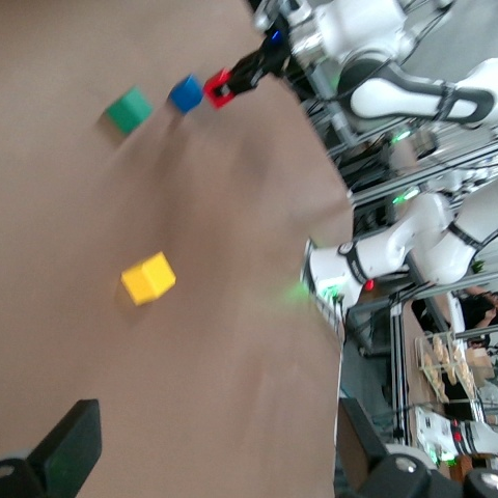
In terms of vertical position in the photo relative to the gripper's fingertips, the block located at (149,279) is further up.
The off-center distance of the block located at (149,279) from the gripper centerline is 13 cm left.
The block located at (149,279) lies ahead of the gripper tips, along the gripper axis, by 41 cm.
